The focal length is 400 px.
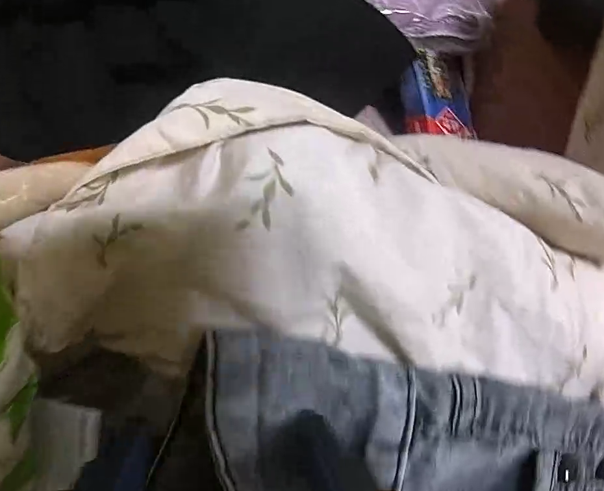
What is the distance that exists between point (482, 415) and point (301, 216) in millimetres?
90

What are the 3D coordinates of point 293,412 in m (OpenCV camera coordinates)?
(-0.001, 0.044, 0.100)

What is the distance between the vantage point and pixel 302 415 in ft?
0.327

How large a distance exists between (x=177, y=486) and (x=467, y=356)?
0.103 meters

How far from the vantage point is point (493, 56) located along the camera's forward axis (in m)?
0.227

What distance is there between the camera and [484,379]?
0.120 meters

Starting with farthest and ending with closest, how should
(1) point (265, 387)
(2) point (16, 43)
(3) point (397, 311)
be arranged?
(2) point (16, 43) > (3) point (397, 311) > (1) point (265, 387)

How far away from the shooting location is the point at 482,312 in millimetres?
128

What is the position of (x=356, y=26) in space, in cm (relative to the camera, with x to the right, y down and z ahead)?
(3.2, -11.2, 18.2)

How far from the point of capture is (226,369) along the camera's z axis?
0.096 meters

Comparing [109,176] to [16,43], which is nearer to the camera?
[109,176]

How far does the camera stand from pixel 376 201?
0.124 meters

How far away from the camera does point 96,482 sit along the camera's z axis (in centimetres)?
6.4

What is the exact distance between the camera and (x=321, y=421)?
9.8 centimetres

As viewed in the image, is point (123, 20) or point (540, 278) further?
point (123, 20)

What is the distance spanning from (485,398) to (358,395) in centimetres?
4.9

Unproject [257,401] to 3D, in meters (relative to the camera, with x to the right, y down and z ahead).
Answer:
(-0.011, 0.040, 0.097)

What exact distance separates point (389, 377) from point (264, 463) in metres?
0.044

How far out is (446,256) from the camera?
127 mm

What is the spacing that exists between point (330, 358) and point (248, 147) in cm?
6.5

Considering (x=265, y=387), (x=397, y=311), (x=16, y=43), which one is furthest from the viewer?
(x=16, y=43)

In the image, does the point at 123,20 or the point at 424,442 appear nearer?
the point at 424,442
